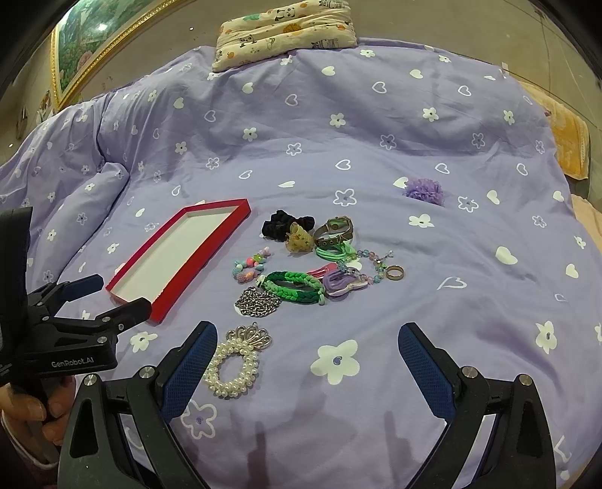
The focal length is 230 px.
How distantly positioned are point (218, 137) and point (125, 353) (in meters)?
0.60

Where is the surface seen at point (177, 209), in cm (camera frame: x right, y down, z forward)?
(-34.7, -12.9, 54.7)

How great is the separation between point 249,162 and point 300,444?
24.45 inches

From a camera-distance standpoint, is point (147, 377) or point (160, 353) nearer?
point (147, 377)

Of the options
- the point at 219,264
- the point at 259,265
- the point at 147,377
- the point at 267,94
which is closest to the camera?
the point at 147,377

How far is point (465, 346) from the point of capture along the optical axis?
0.18 metres

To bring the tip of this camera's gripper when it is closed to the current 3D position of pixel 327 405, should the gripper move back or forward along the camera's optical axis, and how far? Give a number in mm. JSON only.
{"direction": "forward", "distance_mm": 35}

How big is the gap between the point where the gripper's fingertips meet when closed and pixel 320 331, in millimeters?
106

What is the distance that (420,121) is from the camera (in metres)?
0.44

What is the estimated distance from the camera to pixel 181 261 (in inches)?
14.86

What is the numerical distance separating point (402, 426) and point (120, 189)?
106.5 centimetres

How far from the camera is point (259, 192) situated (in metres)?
0.49

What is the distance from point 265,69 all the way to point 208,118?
0.22 m

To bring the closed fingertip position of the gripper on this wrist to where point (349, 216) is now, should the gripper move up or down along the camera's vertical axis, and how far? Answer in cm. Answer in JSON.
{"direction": "up", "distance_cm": 10.5}

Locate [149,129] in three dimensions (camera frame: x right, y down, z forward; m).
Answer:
(-0.542, -0.444, 0.577)

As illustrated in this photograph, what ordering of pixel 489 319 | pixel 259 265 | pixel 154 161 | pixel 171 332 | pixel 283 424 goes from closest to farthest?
pixel 283 424 → pixel 489 319 → pixel 171 332 → pixel 259 265 → pixel 154 161

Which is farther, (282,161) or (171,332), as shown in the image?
(282,161)

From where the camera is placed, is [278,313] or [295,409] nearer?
[295,409]

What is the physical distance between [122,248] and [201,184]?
11.15 inches

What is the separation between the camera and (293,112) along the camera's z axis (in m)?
0.55

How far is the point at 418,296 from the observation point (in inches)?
9.16

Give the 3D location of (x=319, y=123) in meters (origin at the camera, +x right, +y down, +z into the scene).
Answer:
(0.035, -0.357, 0.545)

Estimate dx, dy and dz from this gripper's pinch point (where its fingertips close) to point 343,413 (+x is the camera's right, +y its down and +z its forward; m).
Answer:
(0.029, 0.091, 0.027)

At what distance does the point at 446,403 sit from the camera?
0.193ft

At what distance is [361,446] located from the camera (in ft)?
0.43

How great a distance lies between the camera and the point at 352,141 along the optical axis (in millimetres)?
532

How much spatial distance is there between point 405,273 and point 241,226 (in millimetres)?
298
